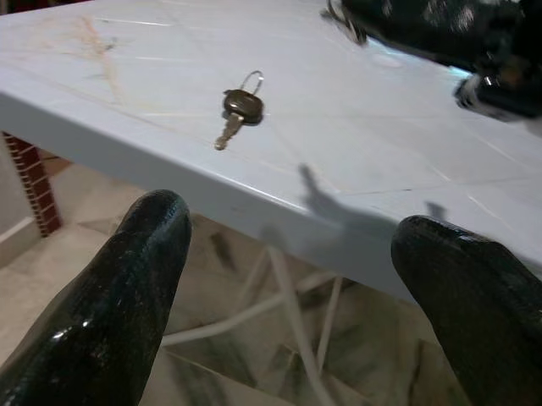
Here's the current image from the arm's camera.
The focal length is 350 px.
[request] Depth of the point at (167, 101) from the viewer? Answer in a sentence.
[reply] It's roughly 28.2 cm from the lens.
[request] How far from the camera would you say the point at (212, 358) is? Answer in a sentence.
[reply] The depth is 82.7 cm.
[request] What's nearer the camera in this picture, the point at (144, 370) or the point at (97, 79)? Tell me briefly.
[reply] Looks like the point at (144, 370).
